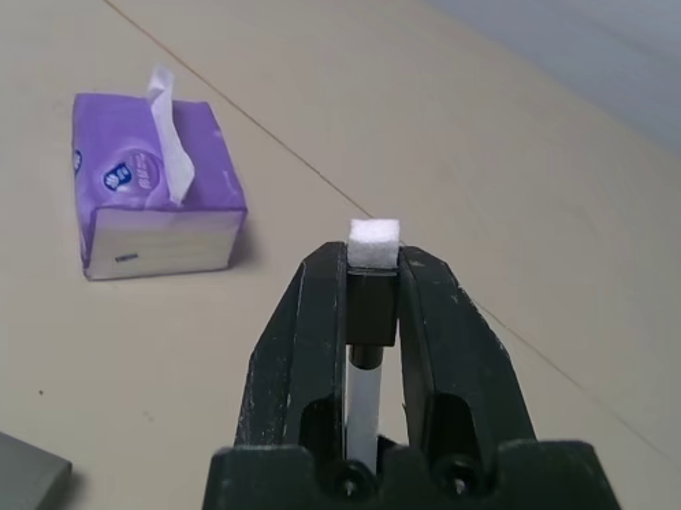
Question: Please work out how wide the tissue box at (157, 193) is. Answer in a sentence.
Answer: The width across the tissue box at (157, 193) works out to 10.1 centimeters.

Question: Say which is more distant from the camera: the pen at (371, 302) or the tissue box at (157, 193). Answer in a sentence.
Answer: Of the pen at (371, 302) and the tissue box at (157, 193), the more remote from the camera is the tissue box.

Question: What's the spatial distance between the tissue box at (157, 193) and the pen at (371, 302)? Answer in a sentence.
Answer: The distance from the tissue box at (157, 193) to the pen at (371, 302) is 23.0 centimeters.

